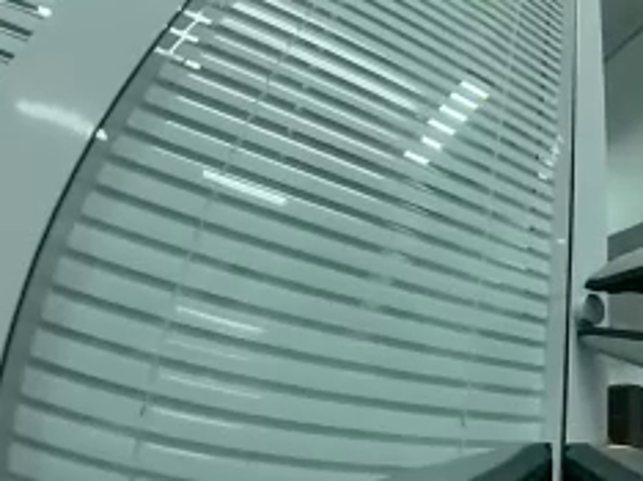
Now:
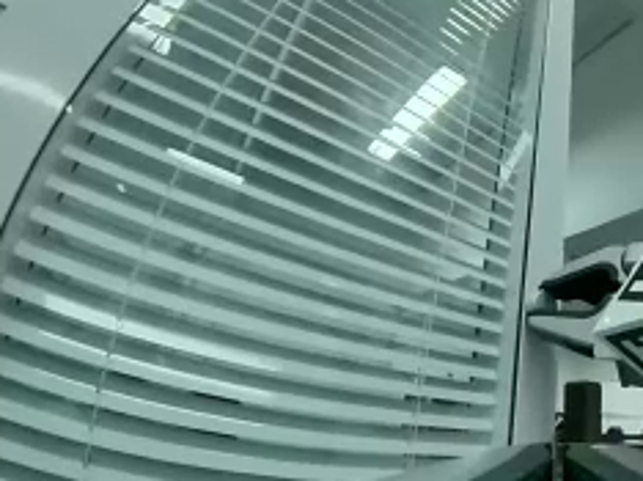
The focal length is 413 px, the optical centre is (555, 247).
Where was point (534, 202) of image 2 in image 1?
[575, 205]
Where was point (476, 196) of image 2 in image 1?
[514, 200]
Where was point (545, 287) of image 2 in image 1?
[590, 286]
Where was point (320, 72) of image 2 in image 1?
[349, 87]
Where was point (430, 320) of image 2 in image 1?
[474, 324]
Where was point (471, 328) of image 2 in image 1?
[516, 330]
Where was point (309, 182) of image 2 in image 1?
[345, 194]
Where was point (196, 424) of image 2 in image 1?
[244, 428]
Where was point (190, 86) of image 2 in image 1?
[221, 107]
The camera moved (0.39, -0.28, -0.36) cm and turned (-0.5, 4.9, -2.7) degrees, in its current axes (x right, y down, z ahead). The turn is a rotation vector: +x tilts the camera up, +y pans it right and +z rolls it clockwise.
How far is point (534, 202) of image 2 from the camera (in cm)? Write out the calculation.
Same point in image 1: (575, 205)
Lens distortion: small
Corrected for the turn = (575, 205) rotated by (0.5, -4.9, 2.7) degrees = (542, 202)
Parallax in x = 542 - 534 = 8 px, too small to triangulate
Estimated depth ≈ 44.1 cm
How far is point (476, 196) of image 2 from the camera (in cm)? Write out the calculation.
Same point in image 1: (514, 200)
Lens distortion: small
Corrected for the turn = (514, 200) rotated by (0.5, -4.9, 2.7) degrees = (480, 193)
Parallax in x = 480 - 476 = 4 px, too small to triangulate
Estimated depth ≈ 40.4 cm
